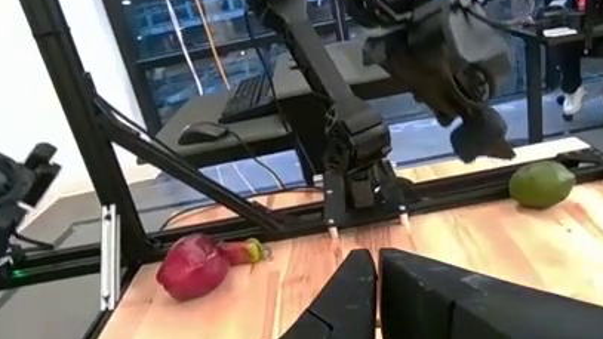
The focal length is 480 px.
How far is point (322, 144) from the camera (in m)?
1.045
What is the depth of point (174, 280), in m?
0.593
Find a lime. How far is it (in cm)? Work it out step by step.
Pixel: (544, 179)
Edge pixels: (542, 162), (542, 207)
Apparent span = 207 - 162 = 45 px
Actual span ≈ 6.3 cm
Depth = focal length · actual span / apparent span = 480 · 6.3 / 45 = 67.2 cm
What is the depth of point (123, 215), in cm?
70.5
